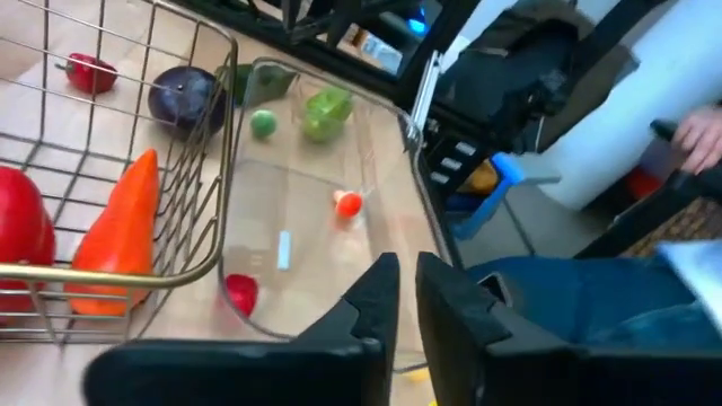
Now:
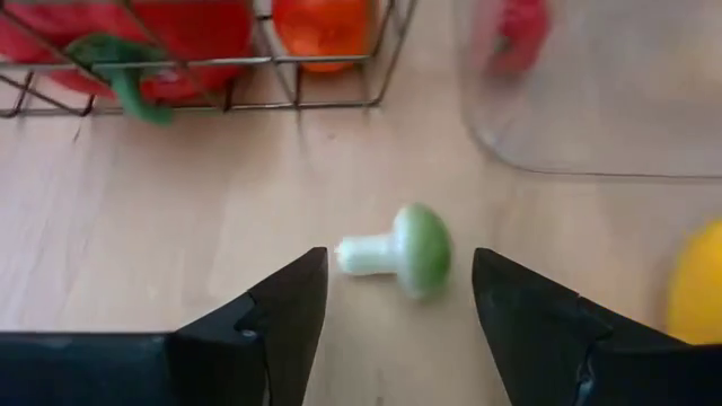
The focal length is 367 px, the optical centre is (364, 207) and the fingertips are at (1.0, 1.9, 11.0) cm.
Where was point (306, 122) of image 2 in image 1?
[69, 356]
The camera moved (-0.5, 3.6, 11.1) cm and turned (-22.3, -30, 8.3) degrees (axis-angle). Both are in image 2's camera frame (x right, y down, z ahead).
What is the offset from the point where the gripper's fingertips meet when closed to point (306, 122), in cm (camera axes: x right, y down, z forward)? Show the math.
Match in image 1: (69, 356)
Lens distortion: small
Without the rotation = (69, 356) rotated by (22.3, 30, -8.3) degrees = (326, 208)
Disparity in y = 208 - 122 = 86 px
Pixels from centre = 208 - 207 = 1 px
Depth = (focal length · move down - pixels from centre · move ahead) / disparity = (367 · 3.6 - 1 · 11.1) / 86 = (1321.2 - 11.1) / 86 = 1310.1 / 86 = 15.2 cm
Right of the camera = (x - centre x) · depth / focal length = (306 - 364) · 15.2 / 367 = -2.4 cm
Down from the camera = (y - centre y) · depth / focal length = (122 - 207) · 15.2 / 367 = -3.5 cm
Offset = (right, down, depth) - fingertips = (-2.4, -3.5, 15.2) - (1.0, 1.9, 11.0) = (-3.4, -5.4, 4.2) cm
Between the fingers? no
